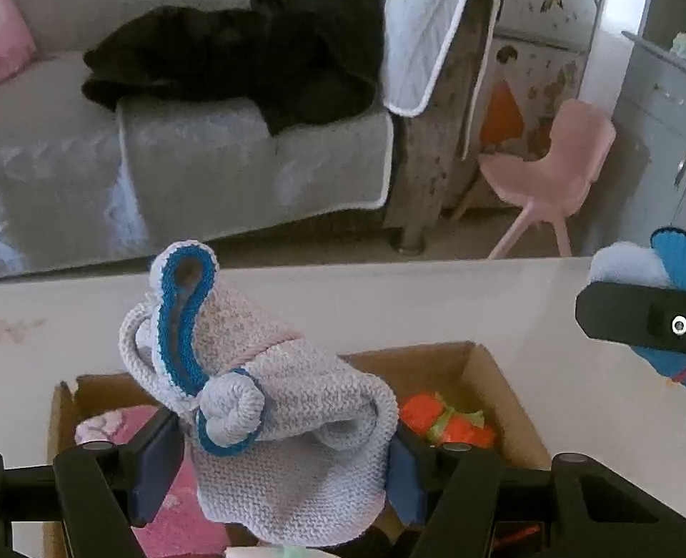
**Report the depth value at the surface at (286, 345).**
Depth: 133 mm.

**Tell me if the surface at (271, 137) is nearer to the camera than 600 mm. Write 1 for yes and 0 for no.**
0

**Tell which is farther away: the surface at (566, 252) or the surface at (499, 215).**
The surface at (499, 215) is the farther one.

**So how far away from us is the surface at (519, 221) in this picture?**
About 1283 mm from the camera.

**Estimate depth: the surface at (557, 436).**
It's 419 mm away.

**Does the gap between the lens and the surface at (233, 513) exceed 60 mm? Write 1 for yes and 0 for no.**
1

